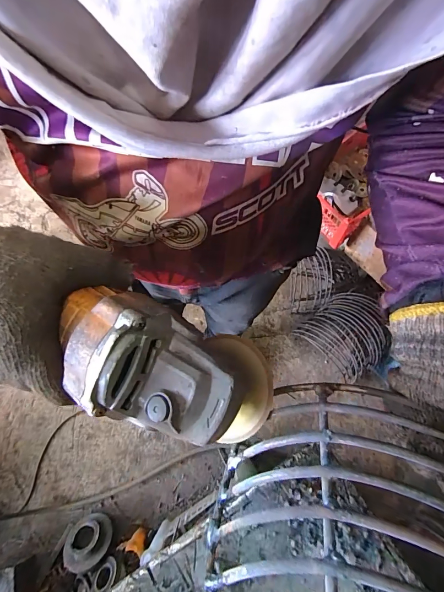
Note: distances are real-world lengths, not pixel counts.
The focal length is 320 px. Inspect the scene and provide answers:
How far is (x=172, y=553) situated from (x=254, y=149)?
25.6 centimetres

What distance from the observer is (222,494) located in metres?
0.200

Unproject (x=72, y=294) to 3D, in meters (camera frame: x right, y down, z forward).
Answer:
(-0.098, -0.001, 0.209)

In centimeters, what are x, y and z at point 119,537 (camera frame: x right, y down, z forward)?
(-29.1, 68.9, 91.2)

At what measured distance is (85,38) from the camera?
0.152 meters

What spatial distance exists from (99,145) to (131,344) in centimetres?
13.1

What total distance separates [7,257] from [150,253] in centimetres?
10.8

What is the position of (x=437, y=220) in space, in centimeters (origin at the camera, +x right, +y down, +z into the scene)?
(14.4, -5.0, 21.5)

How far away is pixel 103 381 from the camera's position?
0.171 meters

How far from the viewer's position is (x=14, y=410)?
1095 millimetres

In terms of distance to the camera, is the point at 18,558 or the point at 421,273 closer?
the point at 421,273

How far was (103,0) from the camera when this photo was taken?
0.114 meters

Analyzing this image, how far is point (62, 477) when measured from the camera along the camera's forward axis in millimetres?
1000

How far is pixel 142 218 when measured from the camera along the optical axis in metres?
0.239

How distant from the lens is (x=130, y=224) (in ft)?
0.801

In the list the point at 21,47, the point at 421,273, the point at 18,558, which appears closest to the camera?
the point at 21,47

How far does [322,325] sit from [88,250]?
99.6 cm

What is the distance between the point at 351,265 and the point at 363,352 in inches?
15.01

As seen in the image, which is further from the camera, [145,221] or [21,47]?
[145,221]

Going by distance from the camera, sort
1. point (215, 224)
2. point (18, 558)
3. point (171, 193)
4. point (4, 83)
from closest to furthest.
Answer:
1. point (4, 83)
2. point (171, 193)
3. point (215, 224)
4. point (18, 558)

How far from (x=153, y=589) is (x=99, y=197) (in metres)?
0.266

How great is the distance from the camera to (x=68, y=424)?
42.03 inches
